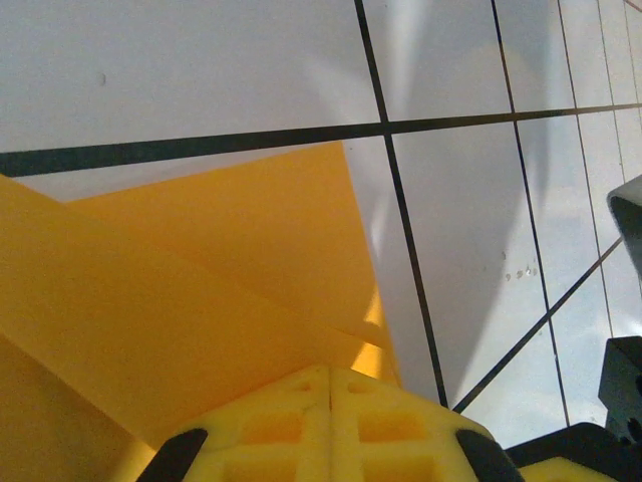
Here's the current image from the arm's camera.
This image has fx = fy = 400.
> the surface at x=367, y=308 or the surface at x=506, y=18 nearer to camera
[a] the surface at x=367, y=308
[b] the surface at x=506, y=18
a
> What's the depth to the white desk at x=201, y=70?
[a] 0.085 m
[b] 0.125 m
a
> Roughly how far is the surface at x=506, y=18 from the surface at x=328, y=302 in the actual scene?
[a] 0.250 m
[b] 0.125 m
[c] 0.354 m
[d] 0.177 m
d
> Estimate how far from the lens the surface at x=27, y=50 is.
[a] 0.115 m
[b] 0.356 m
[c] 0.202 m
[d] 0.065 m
d
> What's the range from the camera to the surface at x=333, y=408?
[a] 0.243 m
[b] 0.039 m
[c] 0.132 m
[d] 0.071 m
d
